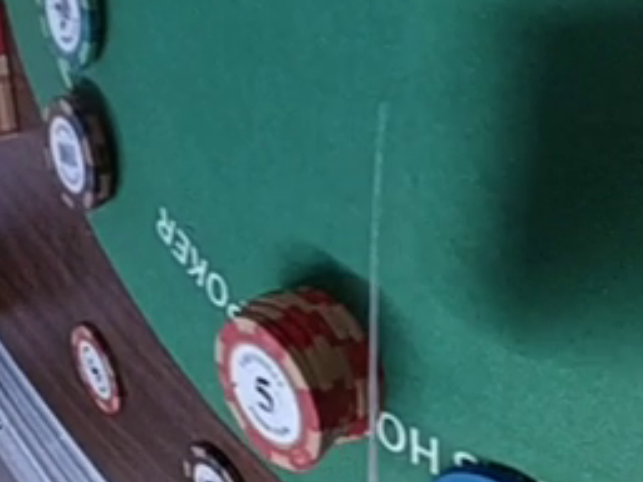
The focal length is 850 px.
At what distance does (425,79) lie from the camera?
15.7 cm

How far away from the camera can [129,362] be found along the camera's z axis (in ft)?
1.070

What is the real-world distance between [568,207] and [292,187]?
0.256 ft

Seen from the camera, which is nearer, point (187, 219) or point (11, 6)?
point (187, 219)

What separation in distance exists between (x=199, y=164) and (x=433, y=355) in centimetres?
9.0

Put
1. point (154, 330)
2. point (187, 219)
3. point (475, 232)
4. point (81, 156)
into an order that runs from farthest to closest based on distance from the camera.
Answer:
1. point (154, 330)
2. point (81, 156)
3. point (187, 219)
4. point (475, 232)

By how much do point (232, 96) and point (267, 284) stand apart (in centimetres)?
5.0

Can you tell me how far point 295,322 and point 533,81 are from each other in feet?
0.265

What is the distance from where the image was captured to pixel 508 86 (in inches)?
5.61

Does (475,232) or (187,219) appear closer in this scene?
(475,232)

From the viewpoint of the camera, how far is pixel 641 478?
144 mm

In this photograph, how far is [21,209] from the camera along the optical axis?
0.376 meters

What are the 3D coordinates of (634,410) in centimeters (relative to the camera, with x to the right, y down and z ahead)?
(5.5, 3.1, 14.2)

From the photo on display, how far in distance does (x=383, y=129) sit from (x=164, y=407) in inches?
7.07

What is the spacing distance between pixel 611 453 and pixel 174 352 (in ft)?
0.549

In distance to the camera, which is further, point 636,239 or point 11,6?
point 11,6

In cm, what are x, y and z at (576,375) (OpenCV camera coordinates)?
(4.6, 2.5, 15.0)

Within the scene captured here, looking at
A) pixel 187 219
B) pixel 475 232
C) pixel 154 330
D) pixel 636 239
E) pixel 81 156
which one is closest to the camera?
pixel 636 239

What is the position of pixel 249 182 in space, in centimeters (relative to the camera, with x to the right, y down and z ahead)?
(-1.8, -1.5, 21.4)

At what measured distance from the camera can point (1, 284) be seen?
0.449 m

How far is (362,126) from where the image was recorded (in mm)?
174

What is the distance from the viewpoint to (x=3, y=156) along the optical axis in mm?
379

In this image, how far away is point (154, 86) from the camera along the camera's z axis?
239 mm
